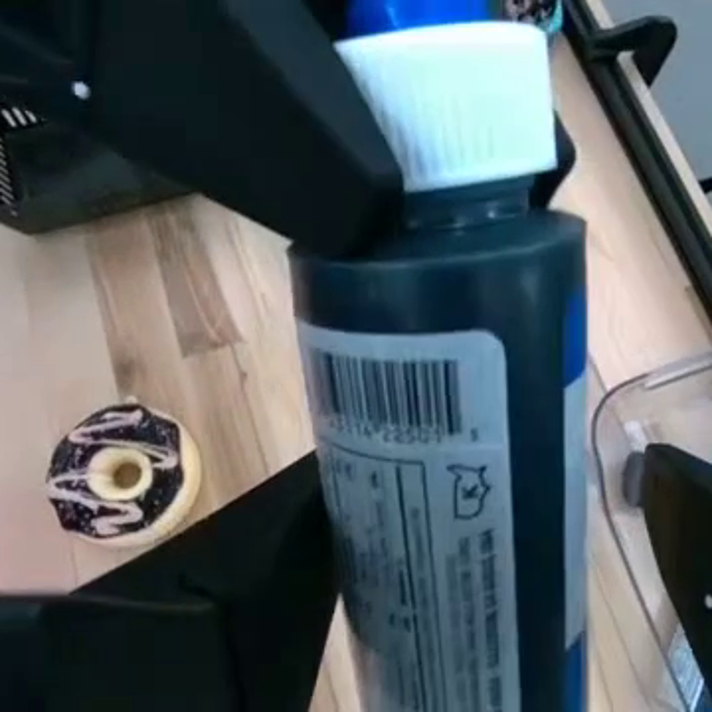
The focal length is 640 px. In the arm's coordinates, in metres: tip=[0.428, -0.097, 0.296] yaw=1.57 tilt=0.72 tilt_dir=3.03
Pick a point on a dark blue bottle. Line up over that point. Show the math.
Dark blue bottle: pixel (438, 453)
Spot straight below the gripper: (502, 468)
Offset right in the picture ≈ -0.015 m
Offset up in the picture ≈ -0.006 m (measured parallel to the ground, though from here the point appears above the landing spot)
Picture right, in the arm's axes = (cos(yaw), sin(yaw)) = (cos(1.57), sin(1.57)) = (0.001, 1.000)
Picture up, in the arm's axes = (-sin(yaw), cos(yaw)) = (-1.000, 0.001)
Move = offset right × picture right + offset up × picture up = -0.015 × (0.001, 1.000) + (-0.006) × (-1.000, 0.001) = (0.006, -0.015) m
Goal = tip + move = (0.428, -0.097) + (0.006, -0.015) = (0.434, -0.112) m
Length of the move = √(0.006² + (-0.015)²) = 0.016 m
Lined up before moving (within 0.02 m)? 0.016 < 0.02, so yes
